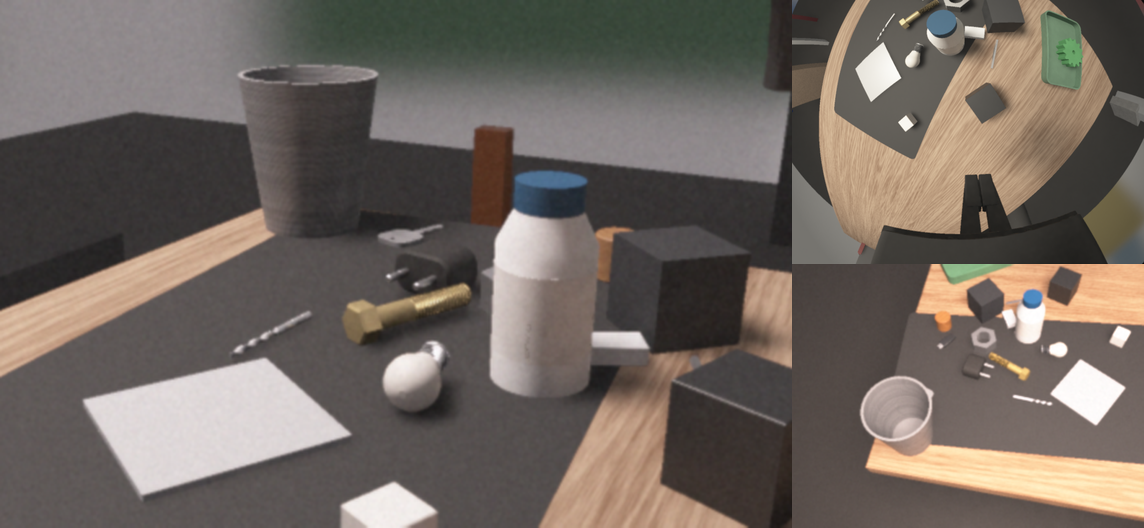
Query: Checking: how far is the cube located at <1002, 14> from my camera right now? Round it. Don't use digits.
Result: Thirteen centimetres
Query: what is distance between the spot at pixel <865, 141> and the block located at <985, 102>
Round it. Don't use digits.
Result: Twenty-eight centimetres
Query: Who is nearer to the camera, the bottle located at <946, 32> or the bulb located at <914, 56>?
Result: The bottle
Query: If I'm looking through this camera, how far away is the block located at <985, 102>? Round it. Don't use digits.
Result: Eighteen centimetres
